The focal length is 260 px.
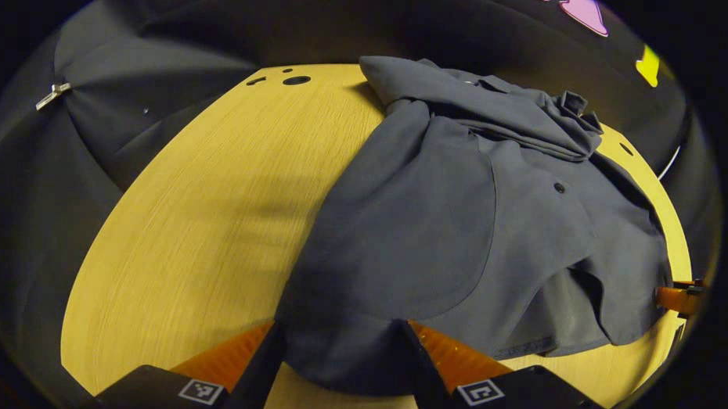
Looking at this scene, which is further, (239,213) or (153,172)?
(153,172)

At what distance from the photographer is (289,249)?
0.18m

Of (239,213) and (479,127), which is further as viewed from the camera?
(479,127)

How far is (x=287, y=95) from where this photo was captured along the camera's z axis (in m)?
0.37

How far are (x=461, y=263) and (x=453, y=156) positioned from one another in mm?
128

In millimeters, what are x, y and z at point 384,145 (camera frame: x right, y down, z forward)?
(21, -65, 235)

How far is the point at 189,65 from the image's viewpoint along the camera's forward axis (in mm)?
383

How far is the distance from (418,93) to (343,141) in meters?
0.12

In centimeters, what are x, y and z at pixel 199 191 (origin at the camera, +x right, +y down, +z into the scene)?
(-16.9, -1.9, 21.8)

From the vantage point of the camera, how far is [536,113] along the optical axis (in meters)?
0.27

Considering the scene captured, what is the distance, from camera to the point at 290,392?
106 millimetres

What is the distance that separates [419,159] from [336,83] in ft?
0.94

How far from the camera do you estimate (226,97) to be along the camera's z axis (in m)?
0.40

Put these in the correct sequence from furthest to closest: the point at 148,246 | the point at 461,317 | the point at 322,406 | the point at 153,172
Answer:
the point at 153,172 > the point at 148,246 > the point at 461,317 > the point at 322,406

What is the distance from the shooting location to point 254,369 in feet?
0.24

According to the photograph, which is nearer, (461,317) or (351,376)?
(351,376)

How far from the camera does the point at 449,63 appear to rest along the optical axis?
445 mm

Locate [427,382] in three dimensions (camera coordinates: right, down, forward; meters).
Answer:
(0.029, 0.082, 0.076)

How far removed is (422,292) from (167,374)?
0.15 m

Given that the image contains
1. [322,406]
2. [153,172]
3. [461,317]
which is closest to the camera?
[322,406]

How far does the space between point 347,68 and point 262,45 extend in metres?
0.21

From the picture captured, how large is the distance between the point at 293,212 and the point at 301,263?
5.8 cm

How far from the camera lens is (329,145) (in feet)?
0.88
